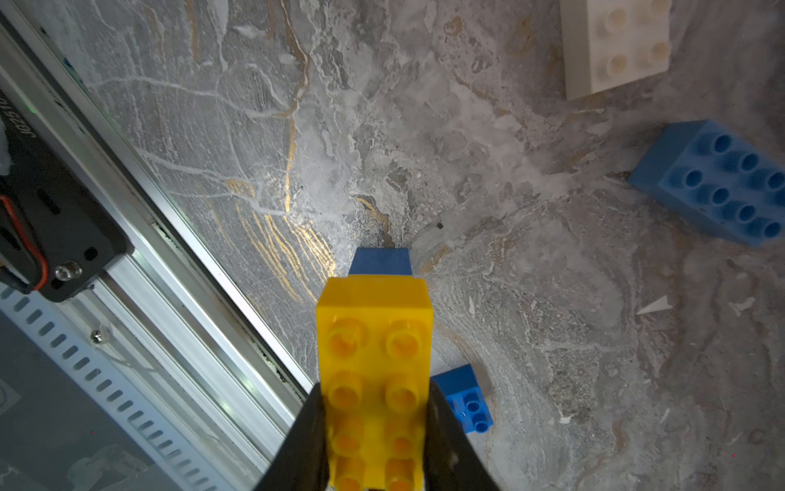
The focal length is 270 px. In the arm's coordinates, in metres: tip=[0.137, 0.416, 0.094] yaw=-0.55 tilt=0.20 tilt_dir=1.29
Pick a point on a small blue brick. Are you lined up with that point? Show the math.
Small blue brick: at (465, 399)
Where the gripper would land: (379, 398)
Offset right in the image ~ 0.051 m
Offset up in the image ~ -0.062 m
Image right, in the arm's axes = (cos(yaw), sin(yaw)) = (cos(-0.55), sin(-0.55)) = (0.853, -0.523)
Image up, in the arm's axes = (-sin(yaw), cos(yaw)) = (0.523, 0.853)
Move = offset right * image right + offset up * image up = 0.051 * (0.853, -0.523) + (-0.062) * (0.523, 0.853) = (0.011, -0.080) m
Target = tip + move = (0.137, 0.416) + (0.011, -0.080) = (0.148, 0.336) m
Distance to move = sqrt(0.011**2 + (-0.080)**2) = 0.081 m
Lined up (within 0.02 m)? 0.081 >= 0.02, so no
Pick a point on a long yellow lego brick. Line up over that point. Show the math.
Long yellow lego brick: at (373, 340)
Where the gripper would land: (379, 398)
Offset right in the image ~ -0.002 m
Offset up in the image ~ 0.032 m
Image right, in the arm's axes = (cos(yaw), sin(yaw)) = (cos(-0.55), sin(-0.55)) = (0.853, -0.523)
Image up, in the arm's axes = (-sin(yaw), cos(yaw)) = (0.523, 0.853)
Move = offset right * image right + offset up * image up = -0.002 * (0.853, -0.523) + 0.032 * (0.523, 0.853) = (0.015, 0.028) m
Target = tip + move = (0.137, 0.416) + (0.015, 0.028) = (0.152, 0.444) m
Distance to move = sqrt(0.015**2 + 0.028**2) = 0.032 m
Already lined up (within 0.02 m)? 0.032 >= 0.02, so no
